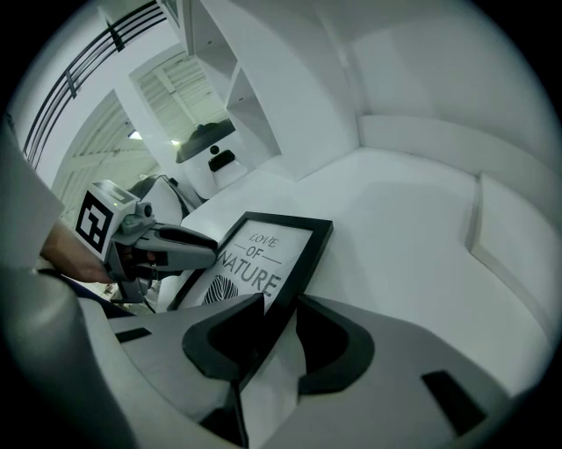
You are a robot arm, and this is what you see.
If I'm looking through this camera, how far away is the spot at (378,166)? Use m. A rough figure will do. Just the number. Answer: 0.20
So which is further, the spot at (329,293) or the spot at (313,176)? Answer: spot at (313,176)
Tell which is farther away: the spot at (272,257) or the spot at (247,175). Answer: spot at (247,175)
